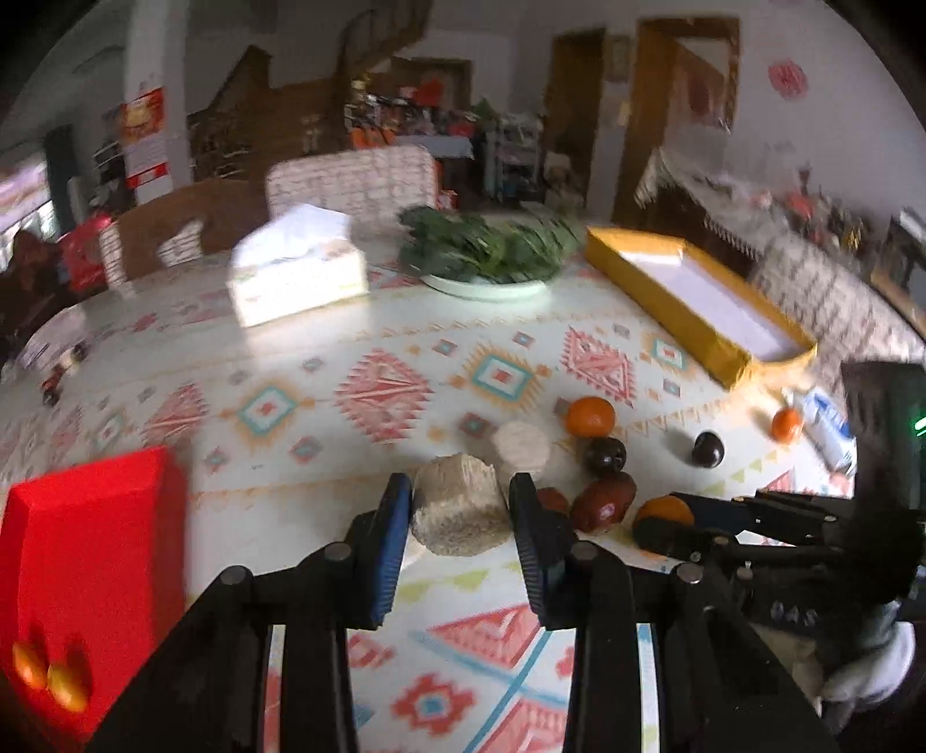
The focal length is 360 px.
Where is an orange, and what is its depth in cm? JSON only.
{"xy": [590, 416], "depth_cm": 21.0}
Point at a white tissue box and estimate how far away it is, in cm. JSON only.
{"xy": [290, 286], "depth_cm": 30.9}
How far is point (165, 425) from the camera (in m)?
0.217
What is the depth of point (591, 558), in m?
0.074
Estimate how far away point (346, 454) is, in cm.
21.5
